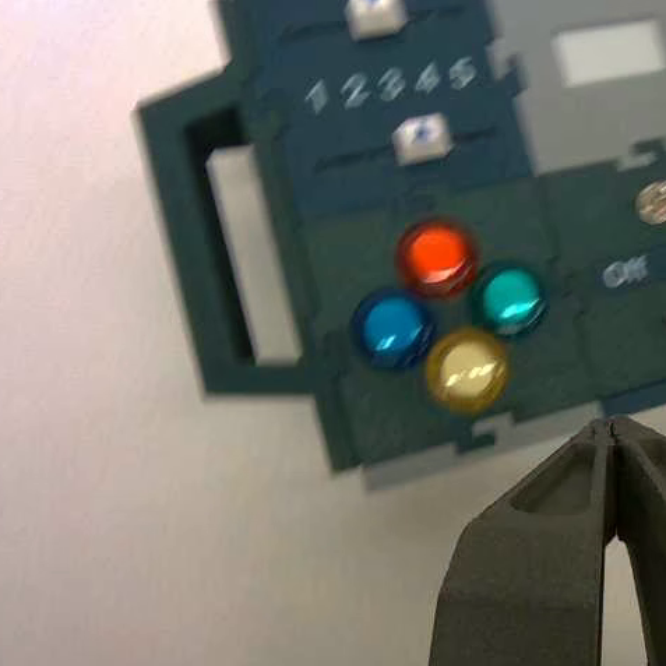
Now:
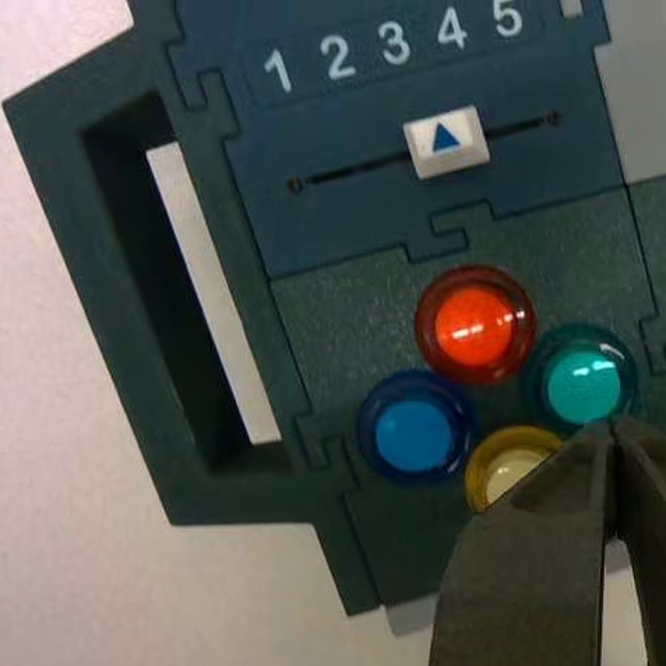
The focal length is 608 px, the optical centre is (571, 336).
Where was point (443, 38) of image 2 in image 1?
[424, 80]
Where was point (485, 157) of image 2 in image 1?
[447, 150]
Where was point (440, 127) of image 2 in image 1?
[421, 125]
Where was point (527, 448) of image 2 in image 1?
[471, 341]
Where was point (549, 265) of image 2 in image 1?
[488, 221]
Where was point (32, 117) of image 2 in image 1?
[156, 115]
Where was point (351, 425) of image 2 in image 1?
[346, 324]
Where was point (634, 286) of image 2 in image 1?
[544, 237]
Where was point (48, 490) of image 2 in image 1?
[58, 444]
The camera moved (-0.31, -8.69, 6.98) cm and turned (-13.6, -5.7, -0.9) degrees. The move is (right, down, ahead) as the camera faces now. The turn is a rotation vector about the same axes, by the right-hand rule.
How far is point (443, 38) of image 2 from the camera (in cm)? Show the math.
Same point in image 1: (424, 80)
Lens distortion: small
Corrected for the turn = (424, 80) rotated by (13.6, 5.7, 0.9) degrees = (476, -107)
Disparity in y = -107 - 38 = -145 px
Pixels from centre = -107 - 336 = -443 px
Depth = (focal length * move down - pixels from centre * move ahead) / disparity = (608 * (-8.69) - (-443) * 6.98) / (-145) = (-5283.52 - (-3092.14)) / (-145) = -2191.38 / (-145) = 15.1 cm
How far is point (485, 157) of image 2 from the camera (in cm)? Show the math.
Same point in image 1: (447, 150)
Lens distortion: small
Corrected for the turn = (447, 150) rotated by (13.6, 5.7, 0.9) degrees = (504, -21)
Disparity in y = -21 - 157 = -178 px
Pixels from centre = -21 - 336 = -357 px
Depth = (focal length * move down - pixels from centre * move ahead) / disparity = (608 * (-8.69) - (-357) * 6.98) / (-178) = (-5283.52 - (-2491.86)) / (-178) = -2791.66 / (-178) = 15.7 cm
